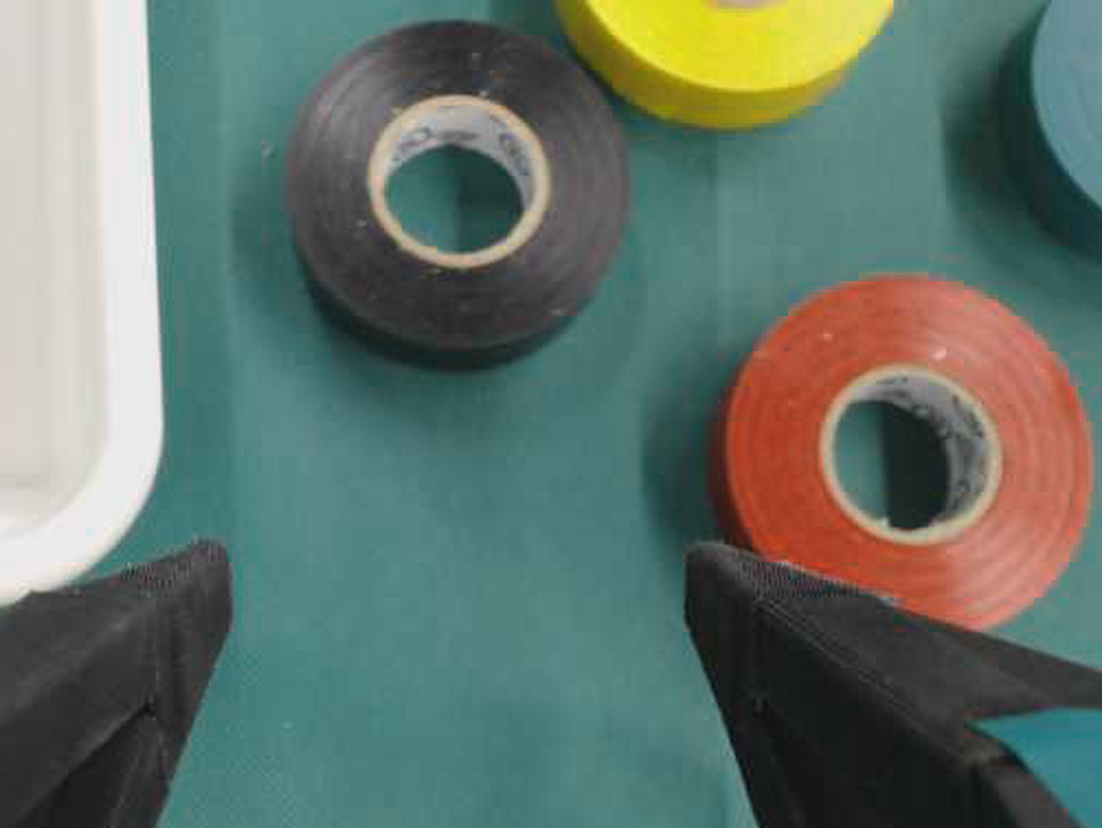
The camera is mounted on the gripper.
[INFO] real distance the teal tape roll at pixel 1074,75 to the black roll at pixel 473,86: 13.0 cm
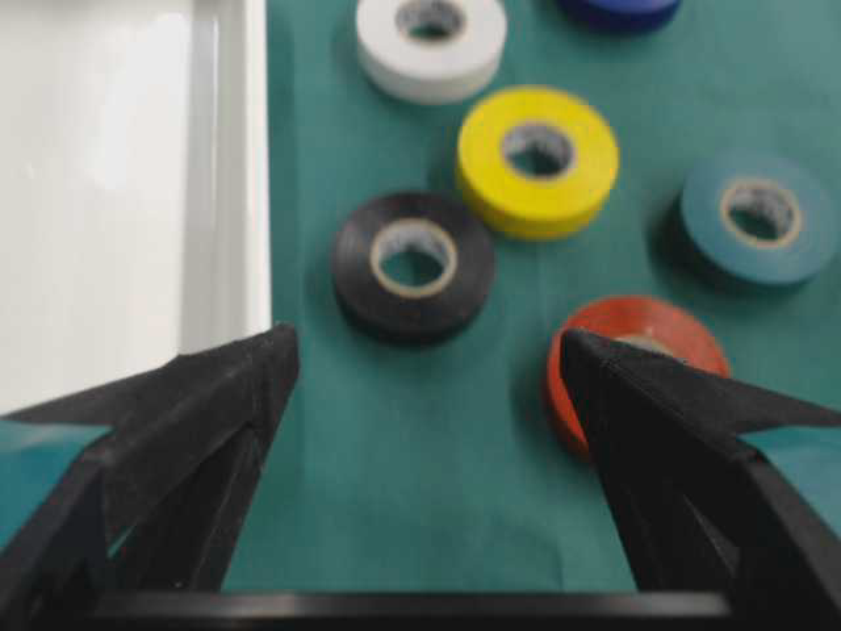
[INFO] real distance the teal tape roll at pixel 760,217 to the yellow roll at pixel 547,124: 11.2 cm
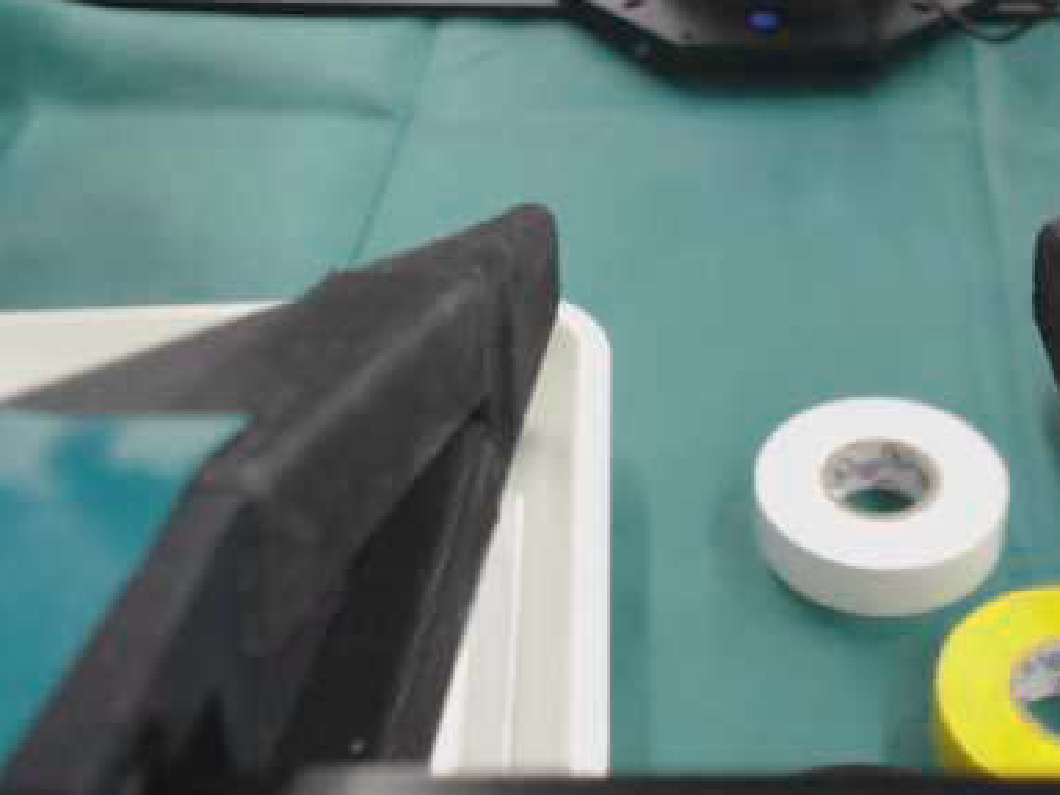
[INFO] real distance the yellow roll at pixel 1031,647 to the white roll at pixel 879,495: 9.6 cm
